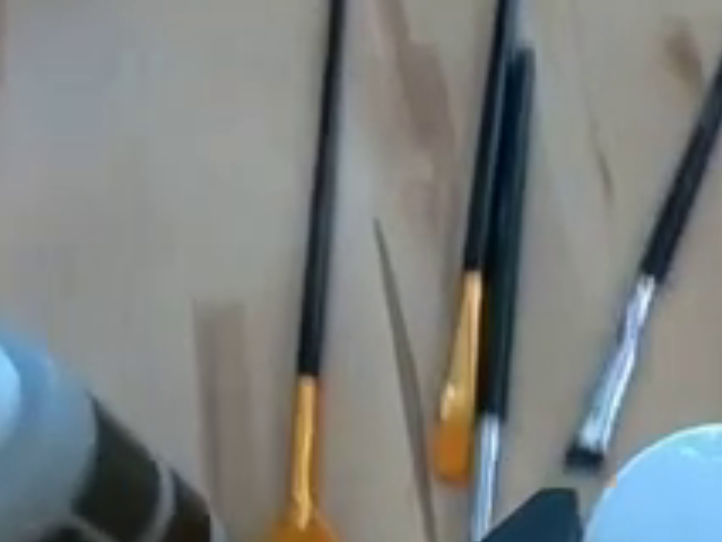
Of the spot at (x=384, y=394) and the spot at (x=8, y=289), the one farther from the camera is the spot at (x=8, y=289).
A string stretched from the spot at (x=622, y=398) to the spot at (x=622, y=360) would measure 8 mm.
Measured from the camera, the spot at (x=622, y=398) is 230 mm away.
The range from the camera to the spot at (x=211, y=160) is 289 mm.
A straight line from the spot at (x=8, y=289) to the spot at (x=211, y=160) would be 55 mm long.
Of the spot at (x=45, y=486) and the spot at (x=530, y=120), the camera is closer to the spot at (x=45, y=486).
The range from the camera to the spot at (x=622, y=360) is 230 mm.
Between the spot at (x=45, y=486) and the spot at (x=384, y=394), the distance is 87 mm.
